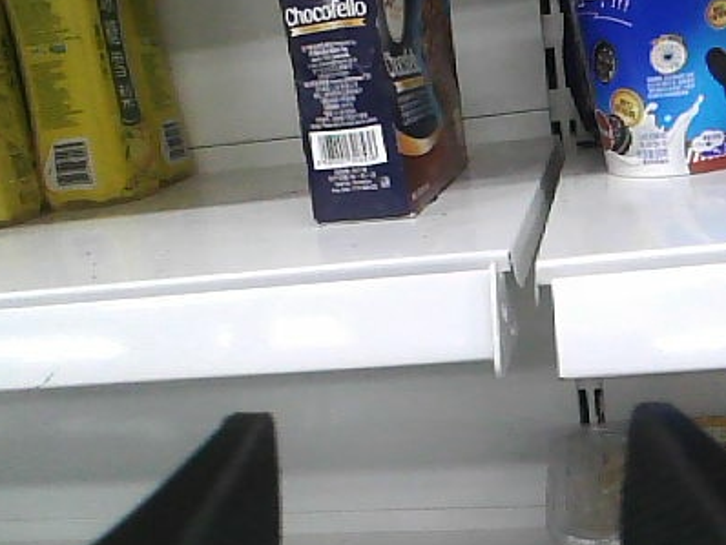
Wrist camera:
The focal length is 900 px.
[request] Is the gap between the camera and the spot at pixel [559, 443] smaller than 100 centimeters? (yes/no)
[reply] yes
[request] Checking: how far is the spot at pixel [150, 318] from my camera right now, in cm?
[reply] The camera sees the spot at pixel [150, 318] at a depth of 31.2 centimeters.
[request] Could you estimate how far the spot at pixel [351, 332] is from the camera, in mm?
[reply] The depth of the spot at pixel [351, 332] is 293 millimeters.
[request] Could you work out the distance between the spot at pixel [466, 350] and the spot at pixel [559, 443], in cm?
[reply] The distance separating the spot at pixel [466, 350] and the spot at pixel [559, 443] is roughly 38.2 centimeters.
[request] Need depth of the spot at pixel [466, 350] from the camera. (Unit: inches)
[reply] The range from the camera to the spot at pixel [466, 350] is 11.1 inches.
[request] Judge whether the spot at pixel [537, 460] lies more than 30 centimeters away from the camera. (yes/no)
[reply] yes
